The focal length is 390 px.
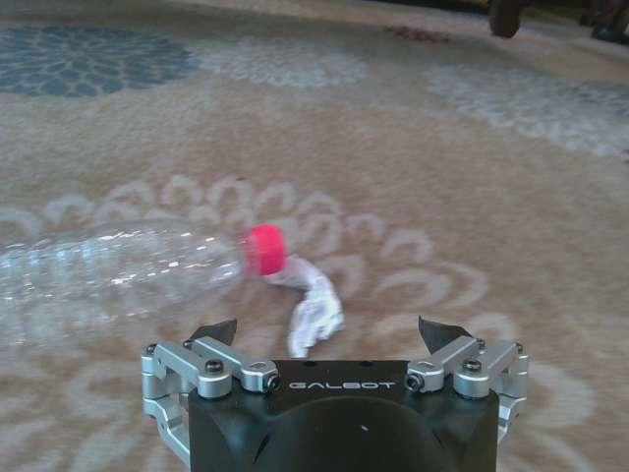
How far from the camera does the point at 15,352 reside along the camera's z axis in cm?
20.6

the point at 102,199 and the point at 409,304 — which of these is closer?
the point at 409,304

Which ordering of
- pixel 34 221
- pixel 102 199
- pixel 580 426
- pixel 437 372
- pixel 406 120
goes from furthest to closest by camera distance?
pixel 406 120, pixel 102 199, pixel 34 221, pixel 580 426, pixel 437 372

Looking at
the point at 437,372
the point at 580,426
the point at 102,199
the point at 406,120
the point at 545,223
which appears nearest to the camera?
the point at 437,372

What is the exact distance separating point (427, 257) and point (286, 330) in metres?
0.138

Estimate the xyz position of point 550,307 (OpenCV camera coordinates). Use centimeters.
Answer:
(17.8, 5.1, 28.1)

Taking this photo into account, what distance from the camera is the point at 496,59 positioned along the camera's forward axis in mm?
939

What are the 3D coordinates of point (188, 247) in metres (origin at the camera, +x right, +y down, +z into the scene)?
(-0.070, 0.005, 0.220)

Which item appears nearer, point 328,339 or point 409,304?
point 328,339

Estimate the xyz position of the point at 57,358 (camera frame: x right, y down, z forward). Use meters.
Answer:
(-0.137, 0.065, 0.207)

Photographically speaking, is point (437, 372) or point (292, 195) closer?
point (437, 372)

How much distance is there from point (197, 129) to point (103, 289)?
0.291m

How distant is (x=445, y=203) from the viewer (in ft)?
1.248

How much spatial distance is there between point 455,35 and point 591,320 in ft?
3.588

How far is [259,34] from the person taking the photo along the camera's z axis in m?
0.850

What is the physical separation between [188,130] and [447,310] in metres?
0.339

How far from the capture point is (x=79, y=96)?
0.478m

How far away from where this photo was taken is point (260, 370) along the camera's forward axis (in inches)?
4.77

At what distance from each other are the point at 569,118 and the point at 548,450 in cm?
62.1

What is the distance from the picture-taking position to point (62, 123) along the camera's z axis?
41.9cm

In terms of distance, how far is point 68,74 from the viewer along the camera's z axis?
53.5 cm

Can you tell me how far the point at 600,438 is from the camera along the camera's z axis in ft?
0.680

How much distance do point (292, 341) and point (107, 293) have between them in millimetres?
104
